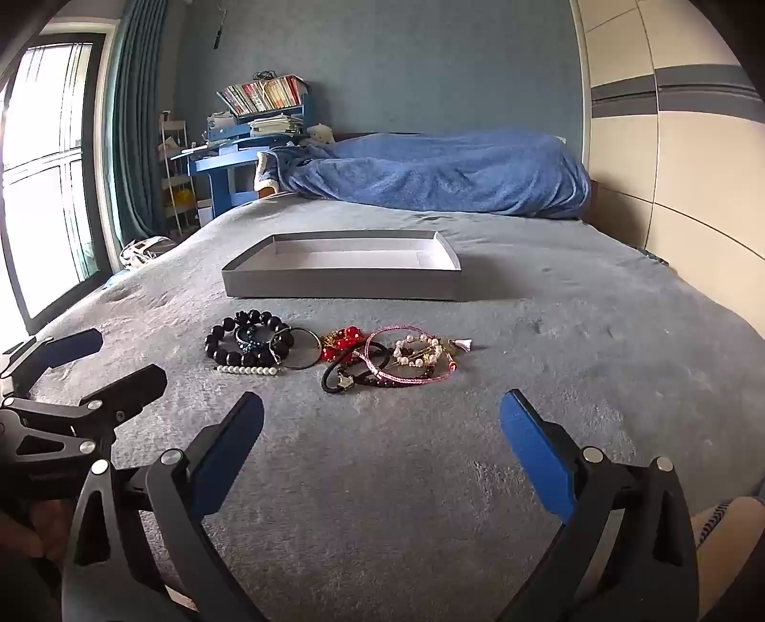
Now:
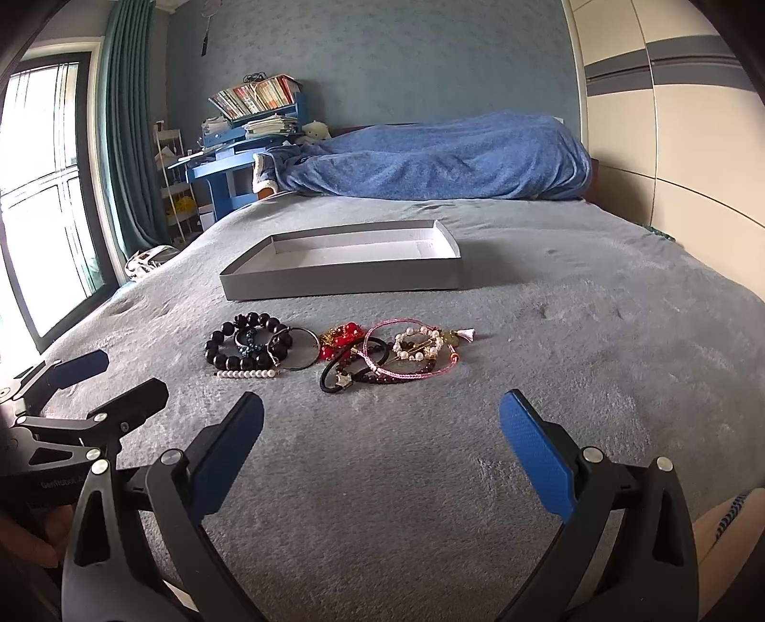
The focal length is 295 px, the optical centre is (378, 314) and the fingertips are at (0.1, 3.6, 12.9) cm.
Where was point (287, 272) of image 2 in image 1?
[289, 273]
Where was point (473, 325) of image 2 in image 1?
[469, 336]
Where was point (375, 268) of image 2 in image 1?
[375, 274]
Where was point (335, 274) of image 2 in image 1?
[336, 278]
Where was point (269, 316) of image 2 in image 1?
[271, 314]
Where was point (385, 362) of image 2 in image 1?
[385, 366]
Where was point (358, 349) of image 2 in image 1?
[359, 352]
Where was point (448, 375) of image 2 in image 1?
[446, 382]
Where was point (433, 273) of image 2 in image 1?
[431, 284]
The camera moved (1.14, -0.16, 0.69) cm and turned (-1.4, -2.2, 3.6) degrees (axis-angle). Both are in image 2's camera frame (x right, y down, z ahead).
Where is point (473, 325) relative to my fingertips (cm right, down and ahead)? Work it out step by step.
Match in image 1: (469, 336)
Lens distortion: small
Corrected for the turn = (469, 336) rotated by (1.4, 2.2, -3.6) degrees = (482, 323)
Shift in x = 482 - 473 = 9 px, too small to triangulate
Depth ≈ 25.7 cm
Right of the camera ≈ 8.5 cm
Down from the camera ≈ 1.0 cm
Offset = (right, down, depth) - fingertips = (8.5, 1.0, 25.7) - (0.1, 3.6, 12.9) = (8.4, -2.6, 12.8) cm
Would closing now pinch that exact spot? no
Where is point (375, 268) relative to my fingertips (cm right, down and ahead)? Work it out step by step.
Match in image 1: (375, 274)
Lens distortion: small
Corrected for the turn = (375, 274) rotated by (1.4, 2.2, -3.6) degrees = (384, 267)
Shift in x = 384 - 375 = 9 px, too small to triangulate
Depth ≈ 31.0 cm
Right of the camera = (x - centre x) × depth / focal length = (375 - 378) × 31.0 / 295 = -0.3 cm
Down from the camera = (y - centre y) × depth / focal length = (268 - 314) × 31.0 / 295 = -4.8 cm
Offset = (right, down, depth) - fingertips = (-0.3, -4.8, 31.0) - (0.1, 3.6, 12.9) = (-0.4, -8.4, 18.1) cm
Would closing now pinch that exact spot? no
